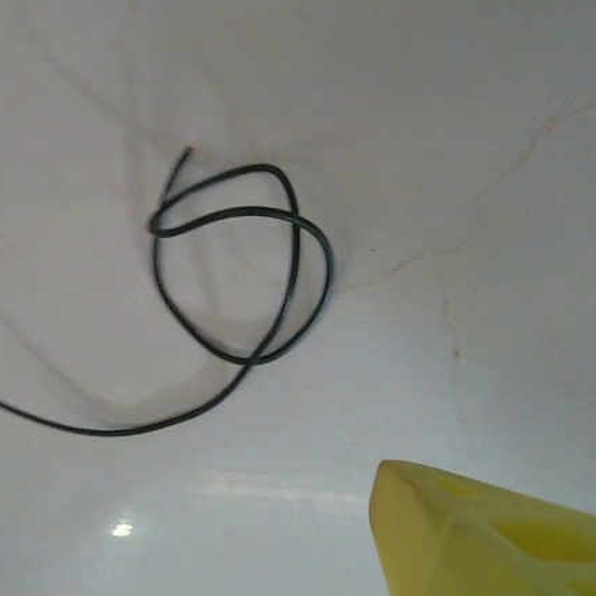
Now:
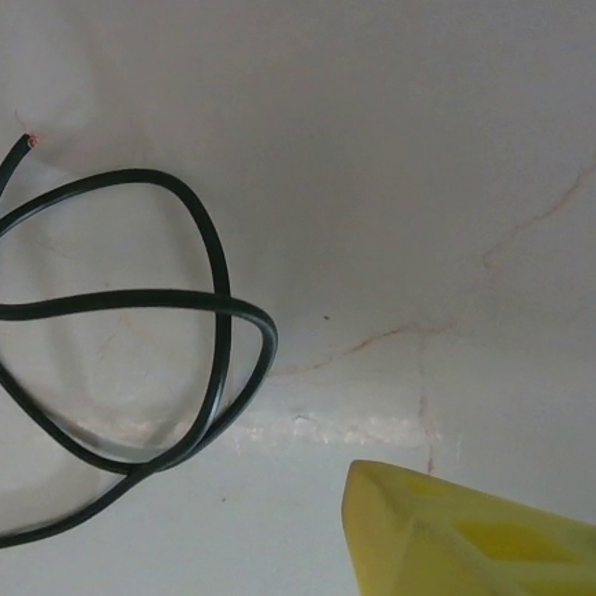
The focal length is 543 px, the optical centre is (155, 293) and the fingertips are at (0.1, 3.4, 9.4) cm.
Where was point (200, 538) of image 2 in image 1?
[296, 416]
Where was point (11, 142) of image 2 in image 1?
[179, 151]
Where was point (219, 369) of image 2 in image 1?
[294, 271]
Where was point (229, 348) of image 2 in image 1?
[299, 256]
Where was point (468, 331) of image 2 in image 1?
[471, 251]
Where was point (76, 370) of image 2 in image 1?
[214, 299]
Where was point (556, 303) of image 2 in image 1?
[530, 227]
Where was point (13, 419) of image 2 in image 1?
[173, 333]
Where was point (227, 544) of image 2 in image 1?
[316, 421]
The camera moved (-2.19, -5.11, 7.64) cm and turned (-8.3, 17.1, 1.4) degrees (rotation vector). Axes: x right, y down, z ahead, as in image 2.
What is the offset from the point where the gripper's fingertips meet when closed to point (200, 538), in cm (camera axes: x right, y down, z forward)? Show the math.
In image 1: (296, 416)
Lens distortion: small
With the camera's turn undone = (296, 416) rotated by (8.3, -17.1, -1.4) degrees = (131, 331)
Shift in y = 331 - 538 = -207 px
Pixels from centre = 331 - 293 = 38 px
Depth = (focal length * move down - pixels from centre * move ahead) / shift = (543 * (-5.11) - 38 * 7.64) / (-207) = (-2774.73 - 290.32) / (-207) = -3065.05 / (-207) = 14.8 cm
Right of the camera = (x - centre x) * depth / focal length = (200 - 155) * 14.8 / 543 = 1.2 cm
Down from the camera = (y - centre y) * depth / focal length = (538 - 293) * 14.8 / 543 = 6.7 cm
Offset = (right, down, depth) - fingertips = (1.2, 6.7, 14.8) - (0.1, 3.4, 9.4) = (1.1, 3.3, 5.4) cm
Would the fingertips close on that exact spot? no
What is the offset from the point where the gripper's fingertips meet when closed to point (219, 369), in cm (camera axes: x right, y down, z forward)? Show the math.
In image 1: (294, 271)
Lens distortion: small
With the camera's turn undone = (294, 271) rotated by (8.3, -17.1, -1.4) degrees = (128, 191)
Shift in y = 191 - 369 = -178 px
Pixels from centre = 191 - 293 = -102 px
Depth = (focal length * move down - pixels from centre * move ahead) / shift = (543 * (-5.11) - (-102) * 7.64) / (-178) = (-2774.73 - (-779.28)) / (-178) = -1995.45 / (-178) = 11.2 cm
Right of the camera = (x - centre x) * depth / focal length = (219 - 155) * 11.2 / 543 = 1.3 cm
Down from the camera = (y - centre y) * depth / focal length = (369 - 293) * 11.2 / 543 = 1.6 cm
Offset = (right, down, depth) - fingertips = (1.3, 1.6, 11.2) - (0.1, 3.4, 9.4) = (1.2, -1.8, 1.8) cm
Would the fingertips close on that exact spot? no
